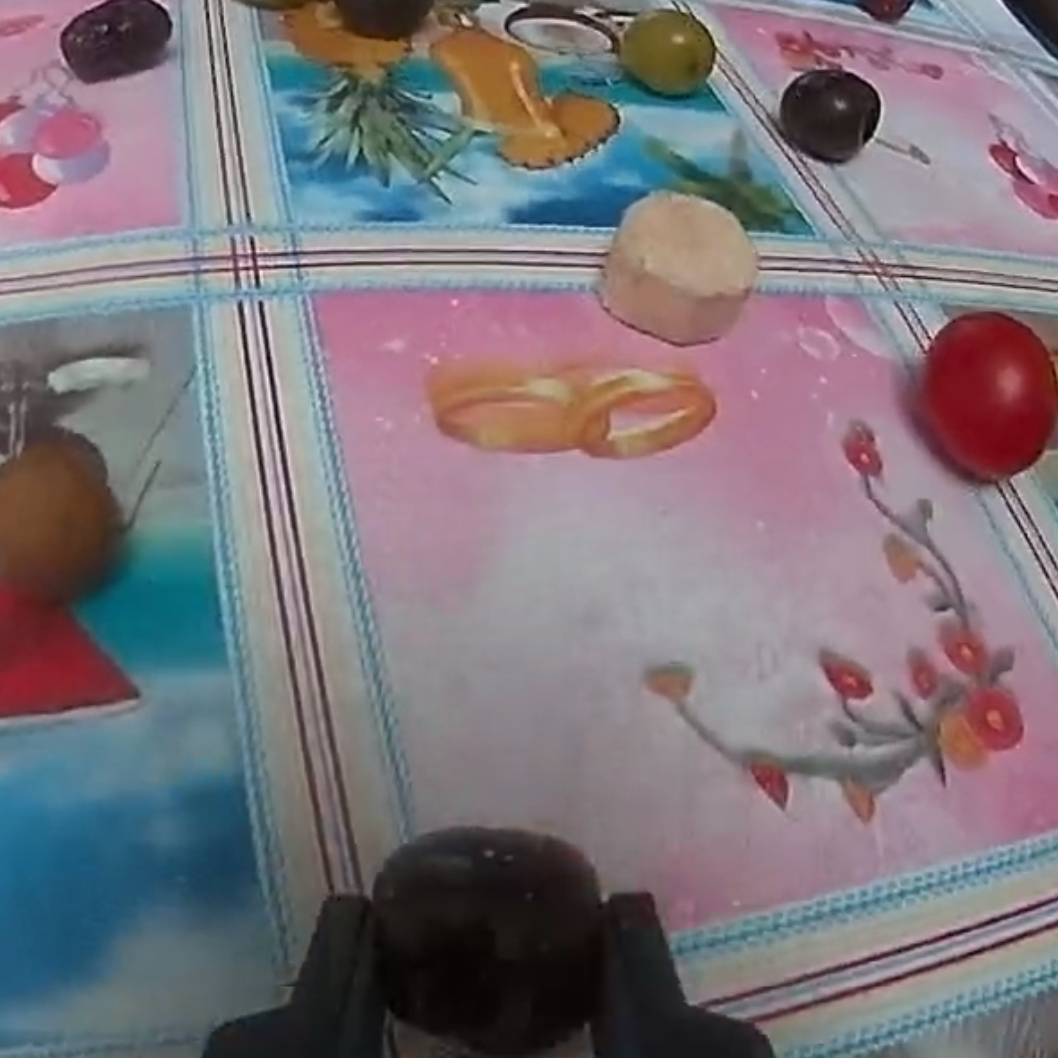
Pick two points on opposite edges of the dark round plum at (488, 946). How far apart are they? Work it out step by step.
Physical size ≈ 2.5 cm
Edges: (488, 827), (488, 1055)
Size in the image = 1055 - 827 = 228 px
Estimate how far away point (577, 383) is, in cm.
19.8
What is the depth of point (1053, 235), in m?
0.27
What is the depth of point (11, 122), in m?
0.22
